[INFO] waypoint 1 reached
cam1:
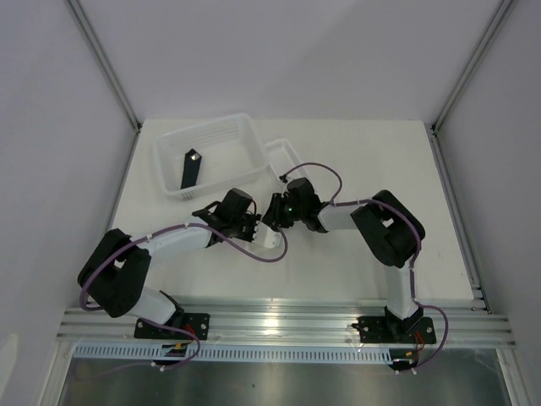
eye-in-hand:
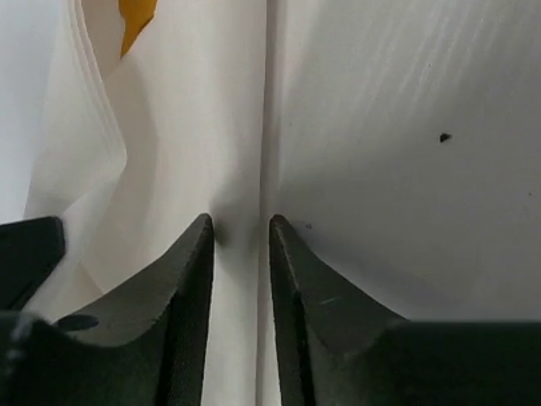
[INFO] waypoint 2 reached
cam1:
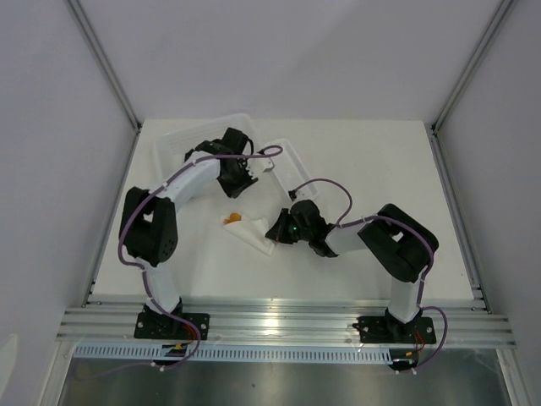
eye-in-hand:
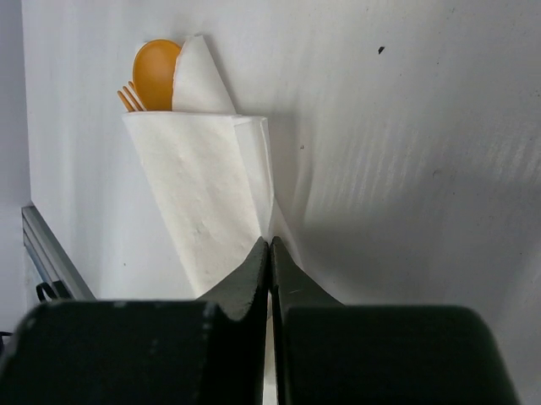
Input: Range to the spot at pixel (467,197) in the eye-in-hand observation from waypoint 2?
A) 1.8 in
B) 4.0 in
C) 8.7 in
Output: B
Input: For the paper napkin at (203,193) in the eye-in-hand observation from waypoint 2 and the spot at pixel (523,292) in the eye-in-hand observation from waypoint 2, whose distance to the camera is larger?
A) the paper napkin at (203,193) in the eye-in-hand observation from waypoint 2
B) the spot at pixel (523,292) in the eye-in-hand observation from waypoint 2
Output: A
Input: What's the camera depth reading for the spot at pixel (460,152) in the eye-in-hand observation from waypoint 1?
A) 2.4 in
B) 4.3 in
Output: B
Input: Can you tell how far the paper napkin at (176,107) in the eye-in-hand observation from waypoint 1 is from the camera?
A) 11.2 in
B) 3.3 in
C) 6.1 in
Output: C
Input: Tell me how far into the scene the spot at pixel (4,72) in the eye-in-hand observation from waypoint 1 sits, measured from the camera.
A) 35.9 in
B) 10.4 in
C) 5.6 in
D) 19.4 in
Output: B
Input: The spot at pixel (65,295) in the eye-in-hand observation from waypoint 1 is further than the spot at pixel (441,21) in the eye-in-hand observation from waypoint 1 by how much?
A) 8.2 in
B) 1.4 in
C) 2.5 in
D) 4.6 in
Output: C
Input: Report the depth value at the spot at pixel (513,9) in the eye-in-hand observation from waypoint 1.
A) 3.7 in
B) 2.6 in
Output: A
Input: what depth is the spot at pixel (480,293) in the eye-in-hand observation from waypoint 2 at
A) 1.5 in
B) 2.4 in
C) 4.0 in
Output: C
